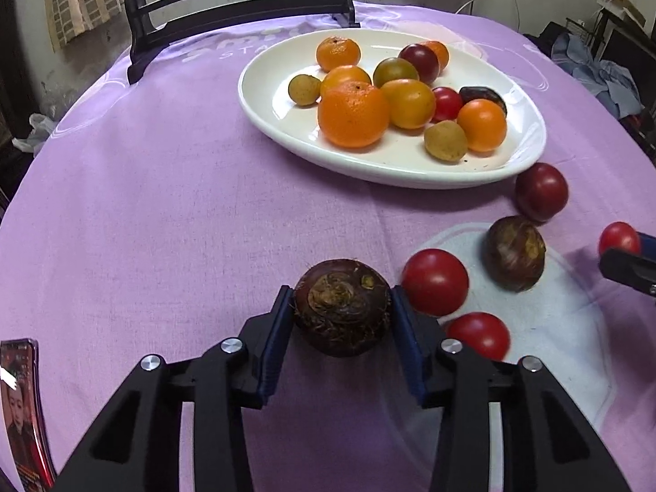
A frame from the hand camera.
Checking the dark brown round fruit @ x=342, y=305 against the dark red plum @ x=541, y=192, the one with less depth is the dark brown round fruit.
A grasp on the dark brown round fruit @ x=342, y=305 requires a jaw opening of about 3.8 cm.
The estimated depth of the white oval plate @ x=390, y=174 from the camera is 12.8 cm.
